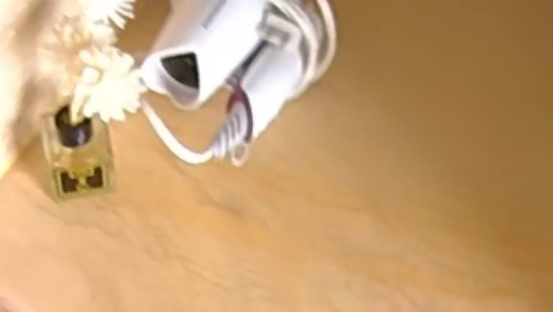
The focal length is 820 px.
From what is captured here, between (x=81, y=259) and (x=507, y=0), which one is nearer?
(x=81, y=259)

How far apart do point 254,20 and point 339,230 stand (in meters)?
0.145

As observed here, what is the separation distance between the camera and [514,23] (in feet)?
2.147

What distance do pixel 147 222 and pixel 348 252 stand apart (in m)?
0.127

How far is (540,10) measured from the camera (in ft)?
2.147

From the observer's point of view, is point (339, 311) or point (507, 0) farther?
point (507, 0)

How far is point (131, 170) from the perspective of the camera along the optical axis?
1.727 ft

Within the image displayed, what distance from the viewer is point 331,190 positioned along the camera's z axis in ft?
1.777

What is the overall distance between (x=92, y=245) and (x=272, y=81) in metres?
0.154

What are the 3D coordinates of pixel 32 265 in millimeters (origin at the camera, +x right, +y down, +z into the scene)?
(-147, 66, 485)

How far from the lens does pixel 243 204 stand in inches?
20.68

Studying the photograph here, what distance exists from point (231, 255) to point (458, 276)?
0.141 metres

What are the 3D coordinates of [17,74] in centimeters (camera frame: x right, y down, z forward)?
(-15.6, -4.9, 48.4)

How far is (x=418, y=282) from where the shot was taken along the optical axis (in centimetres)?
51.3

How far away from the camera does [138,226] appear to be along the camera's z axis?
0.510 meters

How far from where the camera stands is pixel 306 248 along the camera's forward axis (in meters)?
0.512

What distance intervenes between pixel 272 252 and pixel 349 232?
0.052 meters

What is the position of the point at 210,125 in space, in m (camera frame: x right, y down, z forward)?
(-0.044, -0.020, 0.537)

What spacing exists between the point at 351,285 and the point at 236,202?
8.9 centimetres

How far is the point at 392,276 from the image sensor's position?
0.513 metres
